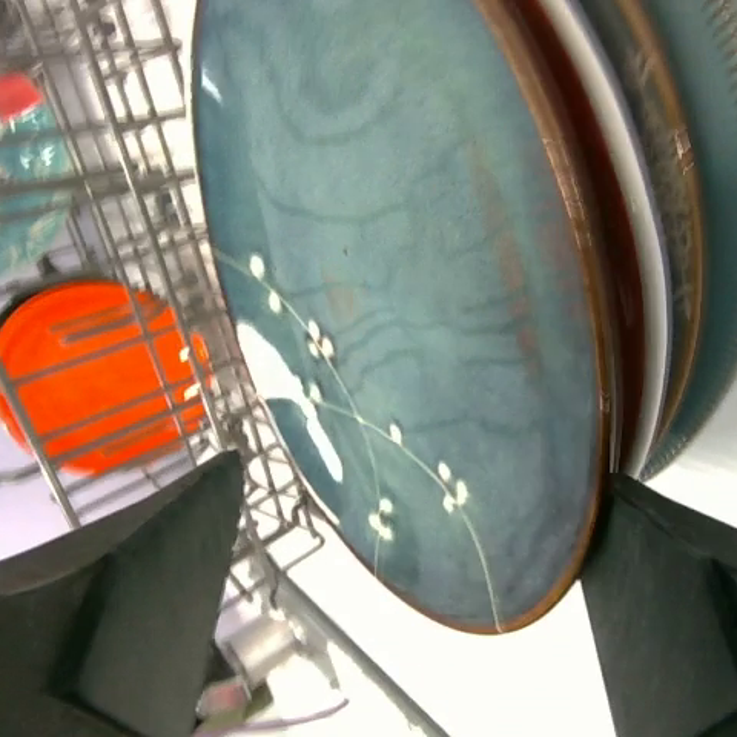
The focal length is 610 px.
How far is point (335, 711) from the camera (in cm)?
76.9
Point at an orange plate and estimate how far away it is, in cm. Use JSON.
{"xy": [77, 356], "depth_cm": 44.3}
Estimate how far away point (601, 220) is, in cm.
10.6
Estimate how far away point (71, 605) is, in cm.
7.3
